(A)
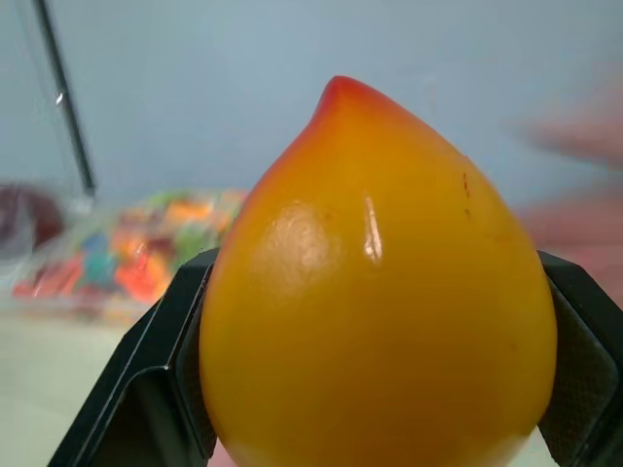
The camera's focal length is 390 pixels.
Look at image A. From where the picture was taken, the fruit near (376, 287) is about 2.2 inches away.
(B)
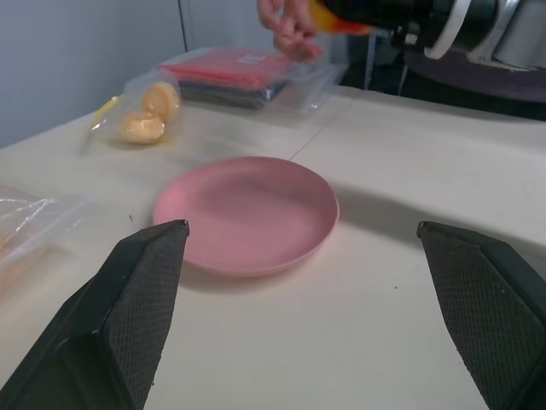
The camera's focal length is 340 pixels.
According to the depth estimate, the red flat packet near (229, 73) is 23.5 inches from the camera.
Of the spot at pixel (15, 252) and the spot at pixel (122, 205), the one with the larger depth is the spot at pixel (122, 205).
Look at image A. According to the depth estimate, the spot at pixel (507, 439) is 2.4 inches from the camera.
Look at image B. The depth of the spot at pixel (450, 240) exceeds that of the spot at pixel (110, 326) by 1.1 inches.
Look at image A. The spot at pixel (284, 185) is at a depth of 2.5 inches.
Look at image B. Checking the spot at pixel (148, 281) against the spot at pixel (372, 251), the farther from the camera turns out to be the spot at pixel (372, 251).
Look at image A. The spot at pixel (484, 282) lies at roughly 2.2 inches from the camera.
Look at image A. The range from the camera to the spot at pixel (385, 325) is 2.2 inches.
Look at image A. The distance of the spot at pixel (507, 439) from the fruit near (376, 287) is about 1.3 inches.
